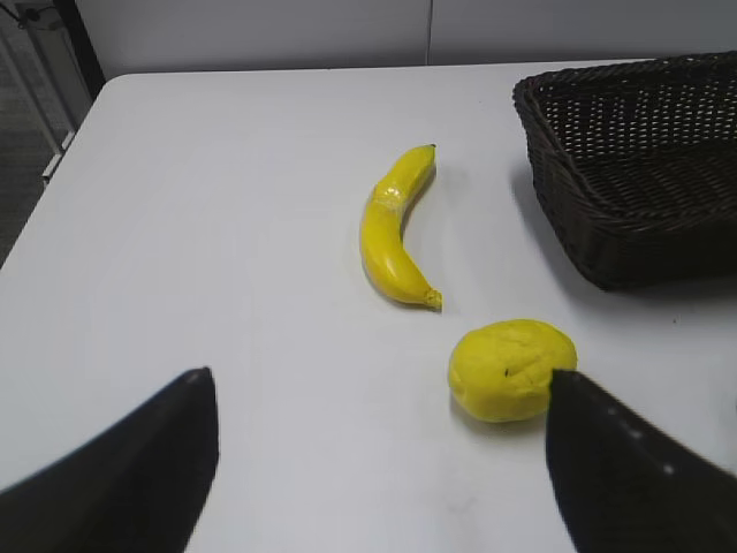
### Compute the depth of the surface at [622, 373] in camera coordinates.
401 millimetres

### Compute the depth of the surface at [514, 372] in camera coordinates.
345 millimetres

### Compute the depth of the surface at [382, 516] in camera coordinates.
343 millimetres

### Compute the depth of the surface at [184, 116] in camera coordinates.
650 millimetres

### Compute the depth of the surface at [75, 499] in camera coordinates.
72 millimetres

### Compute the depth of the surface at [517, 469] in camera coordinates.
358 millimetres

